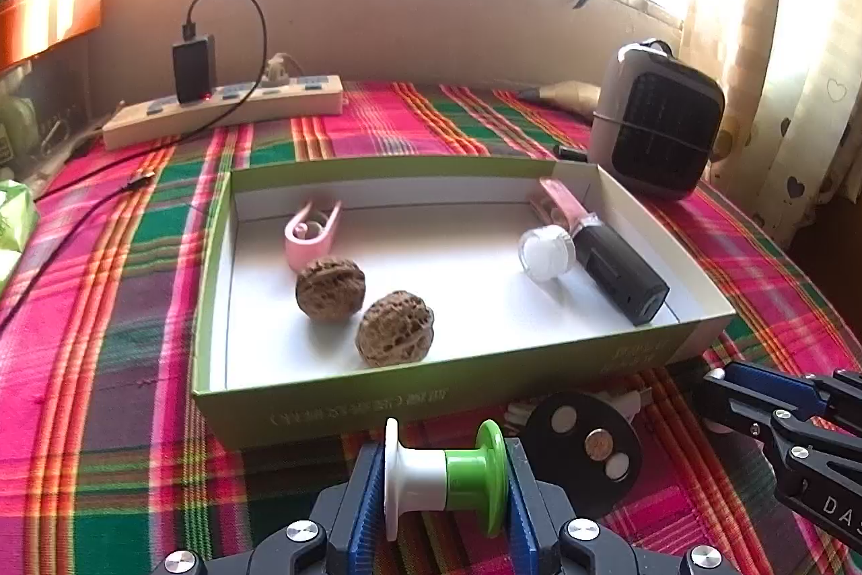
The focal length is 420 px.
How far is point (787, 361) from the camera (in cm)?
21.8
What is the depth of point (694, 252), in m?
0.282
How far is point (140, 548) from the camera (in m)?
0.102
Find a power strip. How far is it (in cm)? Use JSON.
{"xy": [310, 95], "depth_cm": 33.1}
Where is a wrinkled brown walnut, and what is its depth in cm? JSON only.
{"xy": [396, 326], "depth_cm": 14.7}
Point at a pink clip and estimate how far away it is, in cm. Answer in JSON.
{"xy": [303, 247], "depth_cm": 18.2}
